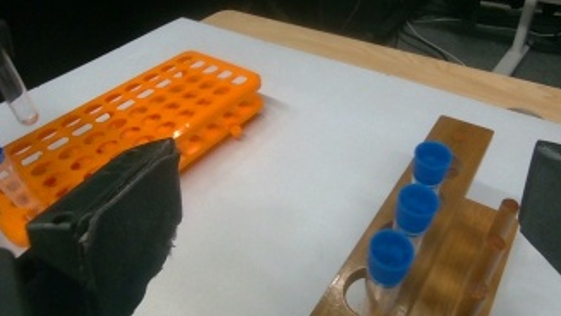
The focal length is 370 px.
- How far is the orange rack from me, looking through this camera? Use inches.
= 14.1
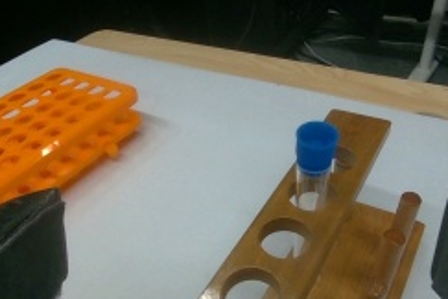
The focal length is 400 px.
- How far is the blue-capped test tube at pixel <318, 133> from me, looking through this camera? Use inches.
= 6.4
